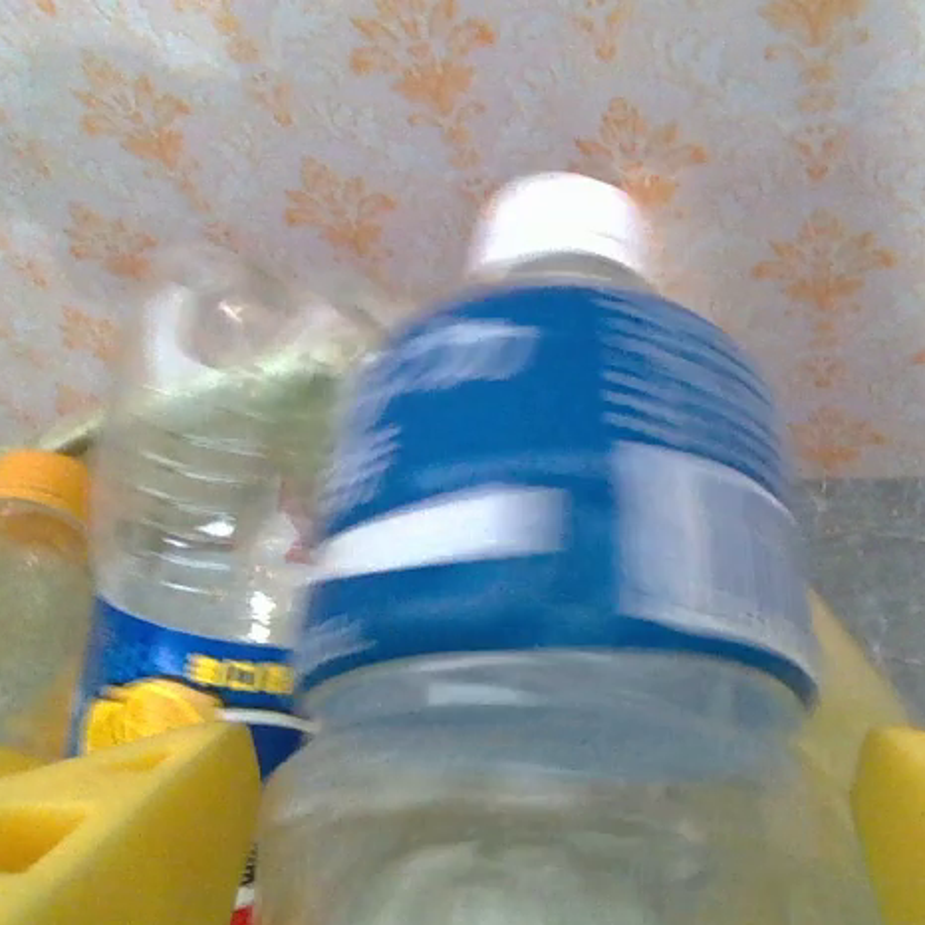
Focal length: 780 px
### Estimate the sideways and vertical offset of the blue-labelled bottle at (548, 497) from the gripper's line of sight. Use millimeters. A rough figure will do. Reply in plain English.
1 mm left and 30 mm up in the gripper's frame.

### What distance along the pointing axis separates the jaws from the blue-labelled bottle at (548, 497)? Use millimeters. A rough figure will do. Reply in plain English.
Estimated 11 mm.

